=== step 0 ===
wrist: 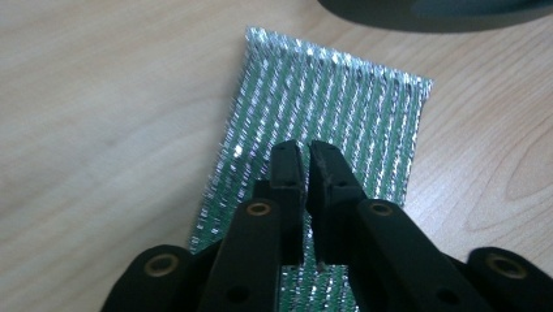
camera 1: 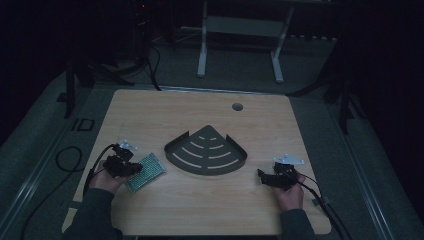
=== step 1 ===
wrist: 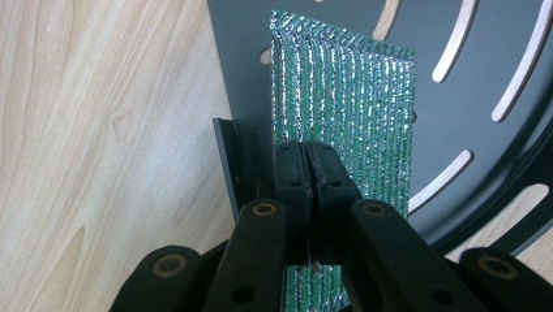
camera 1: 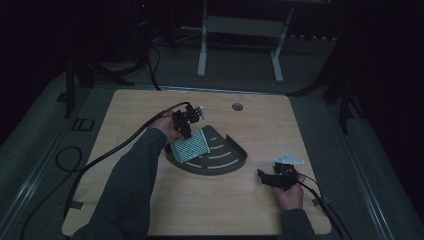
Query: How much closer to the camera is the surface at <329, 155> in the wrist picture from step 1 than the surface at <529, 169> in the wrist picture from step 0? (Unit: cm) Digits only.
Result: 4.8
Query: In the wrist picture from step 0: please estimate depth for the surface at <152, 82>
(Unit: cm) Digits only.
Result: 13.9
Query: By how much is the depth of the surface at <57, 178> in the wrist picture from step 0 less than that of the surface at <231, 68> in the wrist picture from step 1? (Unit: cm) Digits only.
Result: 3.9
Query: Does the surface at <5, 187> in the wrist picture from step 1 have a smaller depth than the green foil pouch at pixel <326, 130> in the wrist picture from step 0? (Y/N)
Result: N
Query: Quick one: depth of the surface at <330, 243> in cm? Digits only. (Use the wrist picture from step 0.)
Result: 8.0
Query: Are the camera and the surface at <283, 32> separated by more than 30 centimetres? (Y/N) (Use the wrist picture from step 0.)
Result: N
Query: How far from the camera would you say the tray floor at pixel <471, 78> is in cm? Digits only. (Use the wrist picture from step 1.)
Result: 15.6
